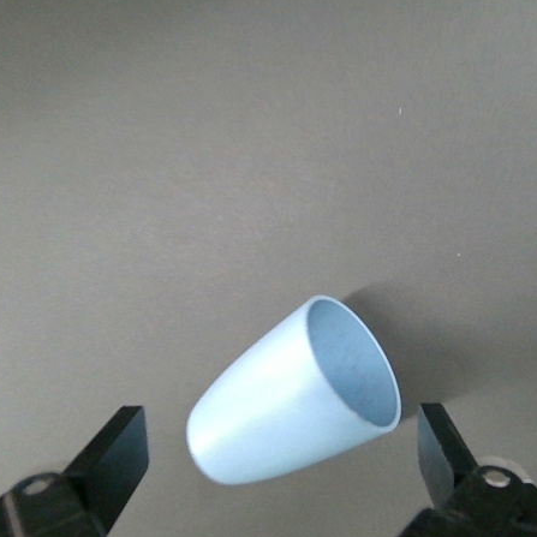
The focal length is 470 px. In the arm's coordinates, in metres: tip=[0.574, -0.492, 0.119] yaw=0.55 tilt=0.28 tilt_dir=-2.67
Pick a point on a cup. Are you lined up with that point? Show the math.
Cup: pixel (286, 411)
Spot straight below the gripper: (312, 398)
Gap right in the image ≈ -0.013 m
Gap up in the image ≈ -0.008 m
Image right, in the arm's axes = (cos(yaw), sin(yaw)) = (cos(0.55), sin(0.55)) = (0.853, 0.523)
Image up, in the arm's axes = (-sin(yaw), cos(yaw)) = (-0.523, 0.853)
Move = gap right * image right + gap up * image up = -0.013 * (0.853, 0.523) + (-0.008) * (-0.523, 0.853) = (-0.007, -0.014) m
Target = tip + move = (0.574, -0.492) + (-0.007, -0.014) = (0.567, -0.506) m
Distance to move = sqrt((-0.007)^2 + (-0.014)^2) = 0.016 m
Lined up (within 0.02 m)? 0.016 < 0.02, so yes
